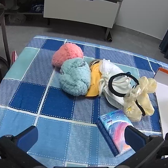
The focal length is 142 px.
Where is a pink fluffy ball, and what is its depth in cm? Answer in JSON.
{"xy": [67, 56], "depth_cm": 28.6}
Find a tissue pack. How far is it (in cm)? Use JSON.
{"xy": [115, 130], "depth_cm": 22.2}
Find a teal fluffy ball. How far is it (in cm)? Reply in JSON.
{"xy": [75, 78], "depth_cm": 25.4}
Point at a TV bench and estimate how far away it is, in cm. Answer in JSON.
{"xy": [80, 9], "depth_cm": 99.0}
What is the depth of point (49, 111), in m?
0.255
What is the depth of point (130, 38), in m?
1.484
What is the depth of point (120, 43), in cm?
132.5
